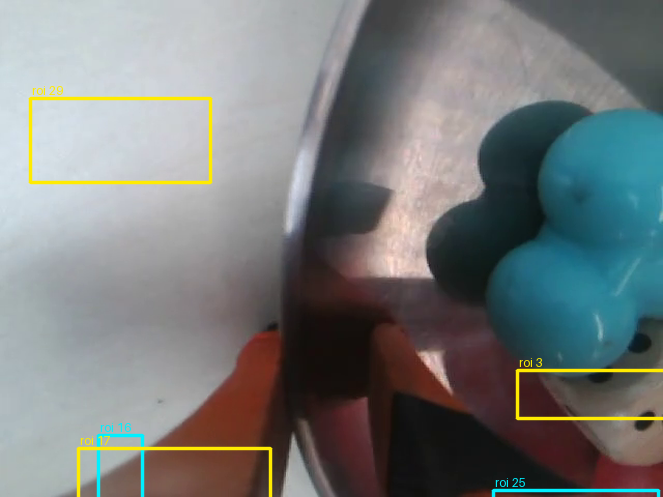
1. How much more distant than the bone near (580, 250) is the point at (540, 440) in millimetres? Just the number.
36
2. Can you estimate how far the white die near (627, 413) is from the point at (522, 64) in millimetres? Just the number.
86
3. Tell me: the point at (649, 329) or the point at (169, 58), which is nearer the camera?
point at (169, 58)
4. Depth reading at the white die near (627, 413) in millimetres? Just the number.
123
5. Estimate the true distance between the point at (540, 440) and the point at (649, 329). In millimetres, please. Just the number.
46
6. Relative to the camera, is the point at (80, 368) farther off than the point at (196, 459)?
Yes.
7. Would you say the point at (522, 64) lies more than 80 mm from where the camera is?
Yes.
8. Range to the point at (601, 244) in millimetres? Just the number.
108
